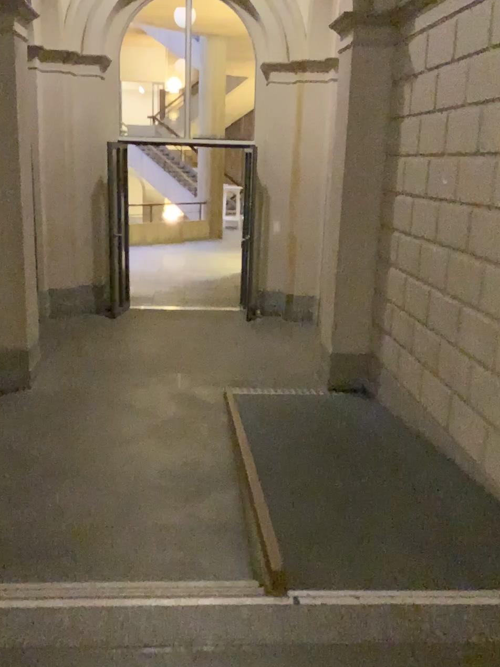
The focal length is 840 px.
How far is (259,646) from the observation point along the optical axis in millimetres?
2746

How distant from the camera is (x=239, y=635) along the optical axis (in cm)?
281

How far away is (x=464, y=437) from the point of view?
15.7ft

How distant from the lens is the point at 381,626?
2.89 m

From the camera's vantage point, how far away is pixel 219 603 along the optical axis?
9.87 feet

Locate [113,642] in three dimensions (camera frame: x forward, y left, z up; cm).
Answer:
(273, 45, -103)

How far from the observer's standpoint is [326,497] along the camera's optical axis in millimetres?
4245

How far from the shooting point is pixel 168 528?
4.53m

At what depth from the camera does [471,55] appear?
497 centimetres

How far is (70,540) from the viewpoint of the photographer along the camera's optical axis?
4.38 m

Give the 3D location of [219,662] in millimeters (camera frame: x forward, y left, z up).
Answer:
(2655, 96, -1062)
